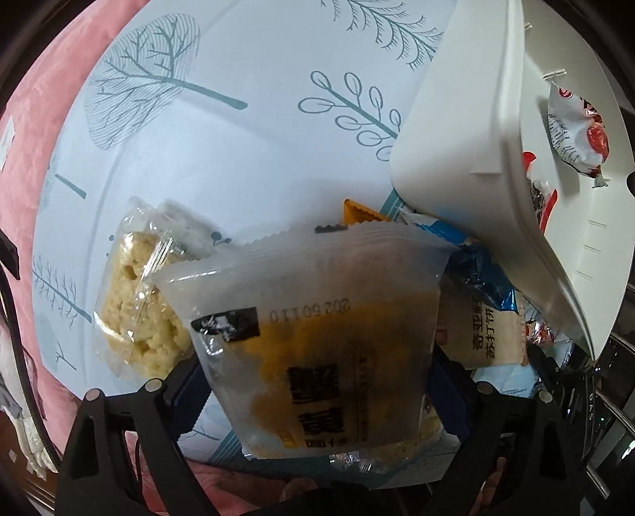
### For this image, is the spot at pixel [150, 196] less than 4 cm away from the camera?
No.

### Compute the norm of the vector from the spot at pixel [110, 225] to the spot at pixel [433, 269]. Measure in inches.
6.1 in.

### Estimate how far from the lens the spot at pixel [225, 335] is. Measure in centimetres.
7.3 cm.

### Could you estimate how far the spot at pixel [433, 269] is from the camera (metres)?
0.076 m.

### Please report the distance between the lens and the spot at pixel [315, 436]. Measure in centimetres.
8.7 cm.

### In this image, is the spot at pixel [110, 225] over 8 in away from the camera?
No.

